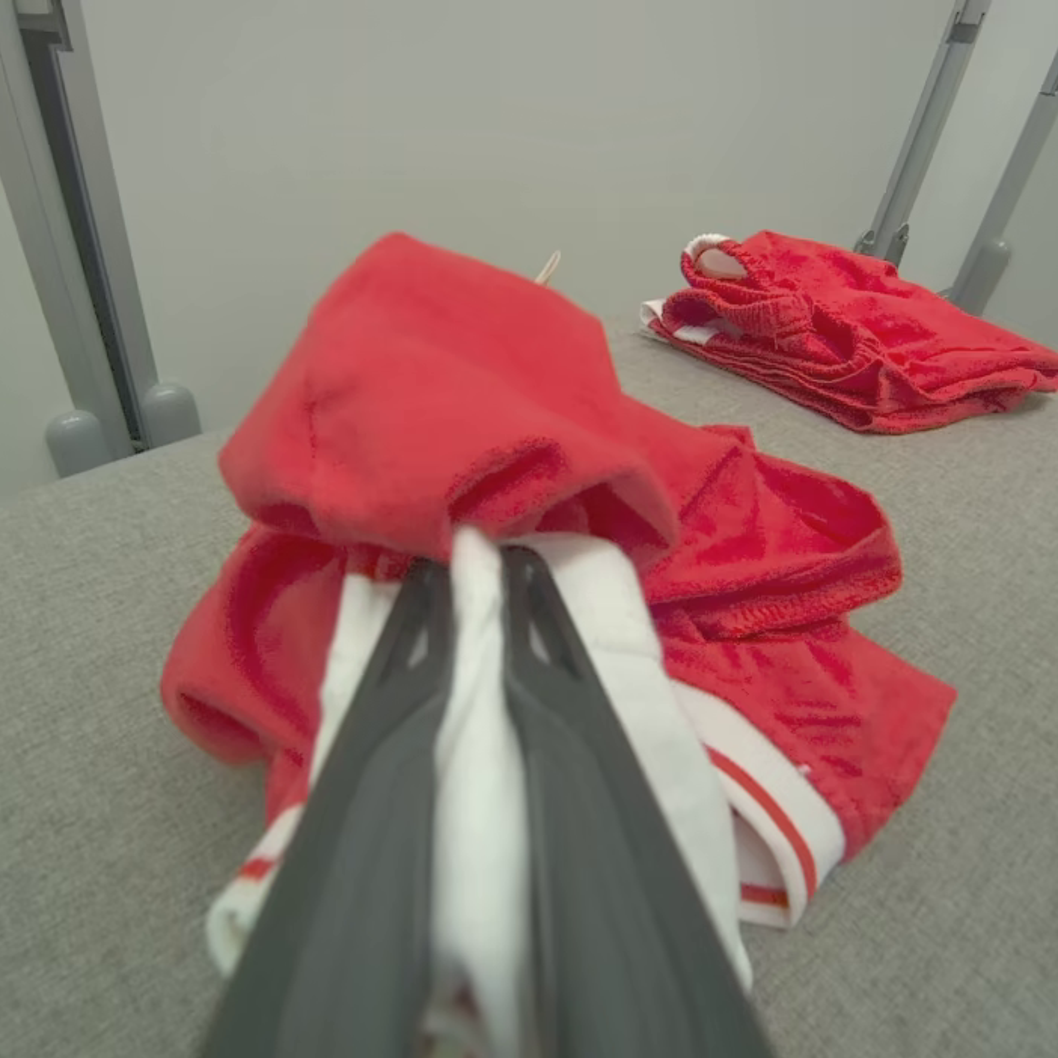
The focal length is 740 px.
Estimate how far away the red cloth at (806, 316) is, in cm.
36.1
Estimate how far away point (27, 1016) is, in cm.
13.1
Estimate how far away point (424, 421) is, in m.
0.10
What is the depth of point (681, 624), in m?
0.17
